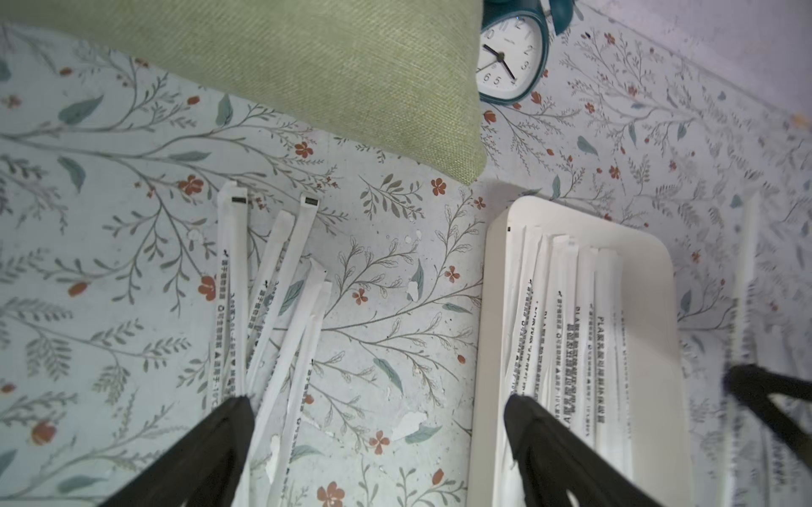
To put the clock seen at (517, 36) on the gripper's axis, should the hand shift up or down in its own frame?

In the end effector's frame, pointing straight at the clock seen at (517, 36) requires the gripper to move up.

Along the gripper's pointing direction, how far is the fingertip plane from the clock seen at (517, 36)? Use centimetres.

Something like 24 centimetres.

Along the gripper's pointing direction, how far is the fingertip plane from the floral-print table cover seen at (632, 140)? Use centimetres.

Something like 32 centimetres.

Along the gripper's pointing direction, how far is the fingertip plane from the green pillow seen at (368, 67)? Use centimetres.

Something like 13 centimetres.

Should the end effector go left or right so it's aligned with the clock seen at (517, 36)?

It's right for the clock seen at (517, 36).

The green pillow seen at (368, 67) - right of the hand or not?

No.

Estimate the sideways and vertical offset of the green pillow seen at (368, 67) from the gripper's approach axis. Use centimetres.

The alignment correction needed for the green pillow seen at (368, 67) in the gripper's frame is 1 centimetre to the left and 10 centimetres up.

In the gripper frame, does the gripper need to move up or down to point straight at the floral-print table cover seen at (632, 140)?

In the tool frame, the vertical direction toward the floral-print table cover seen at (632, 140) is up.

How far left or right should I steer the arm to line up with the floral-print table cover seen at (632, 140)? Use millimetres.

Roughly 313 millimetres to the right for the floral-print table cover seen at (632, 140).

